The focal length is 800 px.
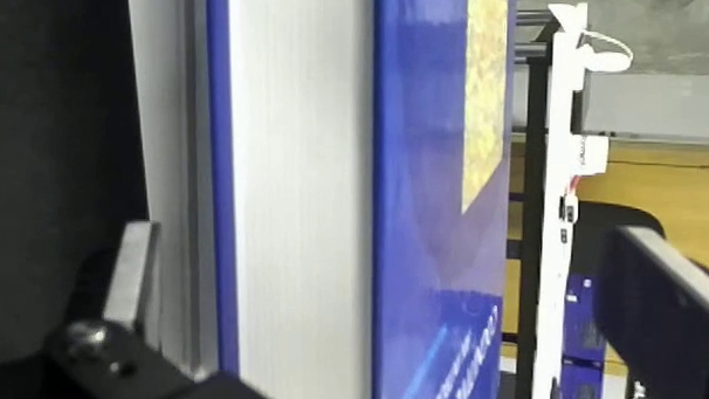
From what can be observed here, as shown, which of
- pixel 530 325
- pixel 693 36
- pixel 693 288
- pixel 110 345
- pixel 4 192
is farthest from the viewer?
pixel 693 36

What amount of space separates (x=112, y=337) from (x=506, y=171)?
0.219m

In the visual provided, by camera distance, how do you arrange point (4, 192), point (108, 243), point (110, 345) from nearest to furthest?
point (110, 345), point (4, 192), point (108, 243)

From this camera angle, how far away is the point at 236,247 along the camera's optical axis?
0.171 meters

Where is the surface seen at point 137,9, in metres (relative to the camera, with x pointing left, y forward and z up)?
(0.059, 0.209, 0.051)

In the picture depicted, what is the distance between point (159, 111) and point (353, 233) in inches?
3.61

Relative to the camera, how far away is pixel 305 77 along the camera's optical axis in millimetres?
155

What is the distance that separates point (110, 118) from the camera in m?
0.200

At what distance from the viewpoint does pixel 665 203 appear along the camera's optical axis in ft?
11.801

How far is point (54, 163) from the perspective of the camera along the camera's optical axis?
18.0 cm

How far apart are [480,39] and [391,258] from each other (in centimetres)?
9.7

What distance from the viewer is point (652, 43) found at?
9.815 feet

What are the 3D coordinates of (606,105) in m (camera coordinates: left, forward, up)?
(-1.036, 3.575, 0.400)

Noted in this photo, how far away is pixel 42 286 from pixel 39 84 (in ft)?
0.154

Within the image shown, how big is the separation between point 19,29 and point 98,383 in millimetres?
97

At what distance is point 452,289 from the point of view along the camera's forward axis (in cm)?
22.3

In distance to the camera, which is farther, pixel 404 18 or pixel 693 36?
pixel 693 36

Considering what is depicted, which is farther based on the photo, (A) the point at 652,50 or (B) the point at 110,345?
(A) the point at 652,50

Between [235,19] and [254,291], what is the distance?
5.8 centimetres

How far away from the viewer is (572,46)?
196.9 centimetres

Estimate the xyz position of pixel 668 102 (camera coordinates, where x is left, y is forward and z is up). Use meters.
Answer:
(-1.253, 3.506, 0.403)

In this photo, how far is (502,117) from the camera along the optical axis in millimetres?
289

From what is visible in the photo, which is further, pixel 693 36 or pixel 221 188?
pixel 693 36
